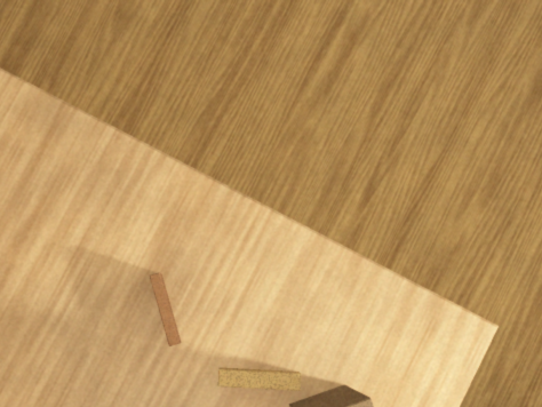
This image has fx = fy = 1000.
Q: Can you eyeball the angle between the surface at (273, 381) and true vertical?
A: 90 deg
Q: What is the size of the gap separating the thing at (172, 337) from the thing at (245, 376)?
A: 4 cm
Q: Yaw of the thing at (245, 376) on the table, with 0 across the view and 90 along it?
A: 3 deg
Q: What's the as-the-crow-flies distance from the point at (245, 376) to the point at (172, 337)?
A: 6 cm
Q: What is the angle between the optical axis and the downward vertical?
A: 7 deg
